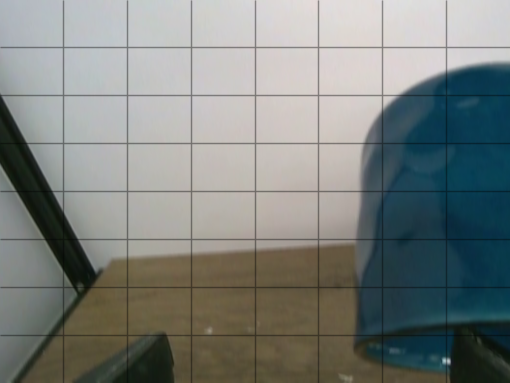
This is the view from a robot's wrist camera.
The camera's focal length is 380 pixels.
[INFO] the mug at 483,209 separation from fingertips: 2 inches
